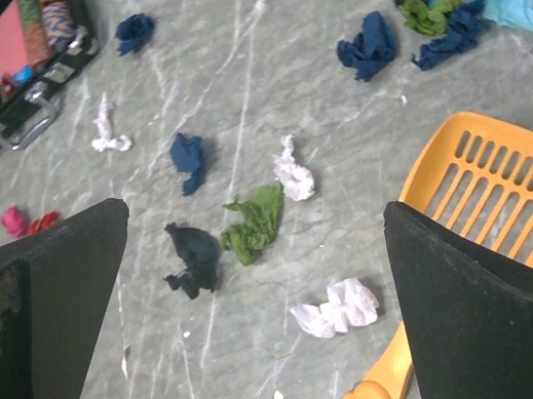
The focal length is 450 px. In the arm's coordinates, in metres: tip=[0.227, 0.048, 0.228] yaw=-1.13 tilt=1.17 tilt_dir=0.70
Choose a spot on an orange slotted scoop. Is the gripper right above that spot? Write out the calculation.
Orange slotted scoop: pixel (499, 182)
Where the gripper would land: (416, 235)
Gap right in the image: about 0.061 m
Gap up in the image: about 0.034 m
Image right, in the arm's axes = (cos(yaw), sin(yaw)) = (cos(-1.13), sin(-1.13)) = (0.427, -0.904)
Image up, in the arm's axes = (-sin(yaw), cos(yaw)) = (0.904, 0.427)
Move = gap right * image right + gap up * image up = 0.061 * (0.427, -0.904) + 0.034 * (0.904, 0.427) = (0.057, -0.041) m
Target = tip + move = (0.227, 0.048) + (0.057, -0.041) = (0.284, 0.007) m
Length of the move = sqrt(0.057^2 + (-0.041)^2) = 0.070 m
Lined up (within 0.02 m)? 0.070 >= 0.02, so no
